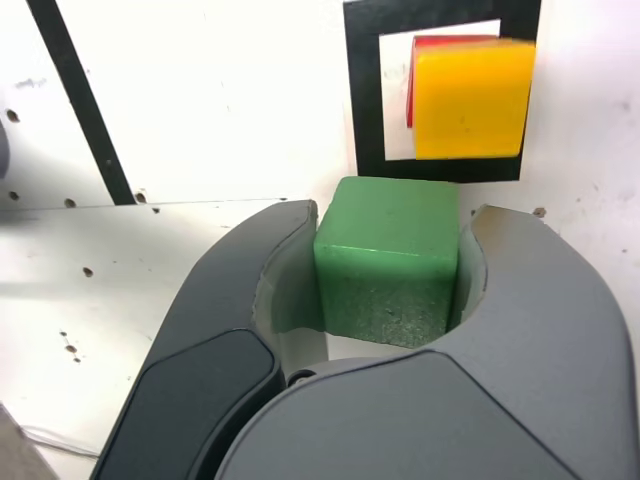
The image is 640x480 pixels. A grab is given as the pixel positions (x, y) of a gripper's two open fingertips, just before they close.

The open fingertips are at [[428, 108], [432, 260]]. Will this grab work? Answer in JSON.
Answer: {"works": false, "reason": "finger_hits_object"}

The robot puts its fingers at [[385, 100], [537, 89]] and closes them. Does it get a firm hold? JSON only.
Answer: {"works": true}

